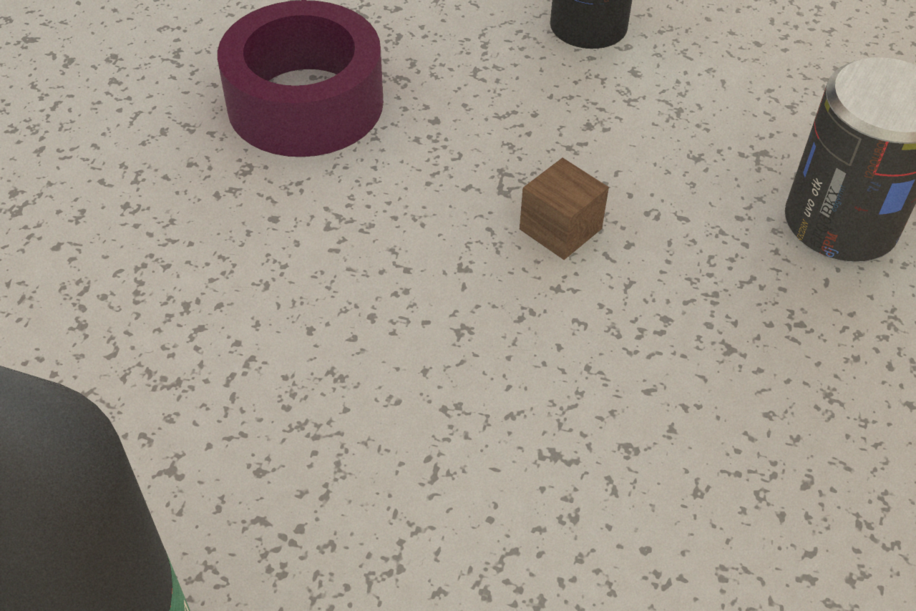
What is the distance between the camera and the spot at (179,569), in mm? No need to be exact. Answer in JSON. Answer: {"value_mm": 576}
In this picture, how far from the camera is the spot at (855,217), in mm? No need to be exact. Answer in JSON. Answer: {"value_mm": 680}
depth of the can at (858,163)
Give it in mm. No need to be exact. Answer in JSON. Answer: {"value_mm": 651}
Guess how far the spot at (569,251) is from the lens. Give it in mm. No need to be exact. Answer in JSON. Answer: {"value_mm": 712}
